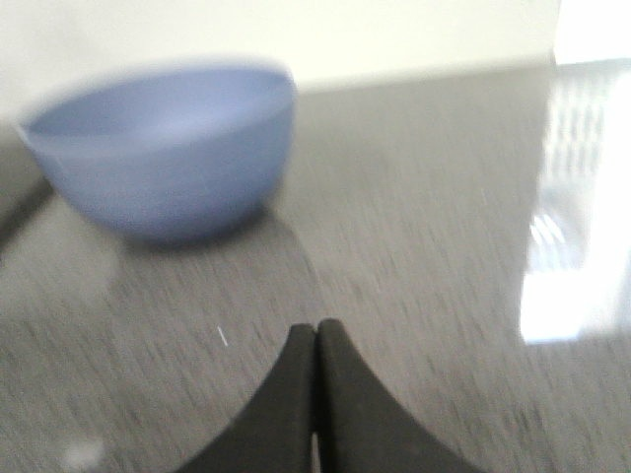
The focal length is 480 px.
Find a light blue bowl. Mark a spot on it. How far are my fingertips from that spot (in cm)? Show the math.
Where the fingertips would meet: at (322, 357), depth ≈ 11.7 cm
Light blue bowl: at (168, 157), depth ≈ 21.4 cm
Forward = object depth - fingertip depth = 21.4 - 11.7 = 9.7 cm
Right of the fingertips ≈ -6.8 cm
Down from the fingertips ≈ -6.2 cm
Distance = sqrt(forward^2 + right^2 + down^2) = sqrt(9.7^2 + (-6.8)^2 + (-6.2)^2) = 13.4 cm
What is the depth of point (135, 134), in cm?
34.5
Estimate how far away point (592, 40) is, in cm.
53.5
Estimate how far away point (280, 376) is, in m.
0.087
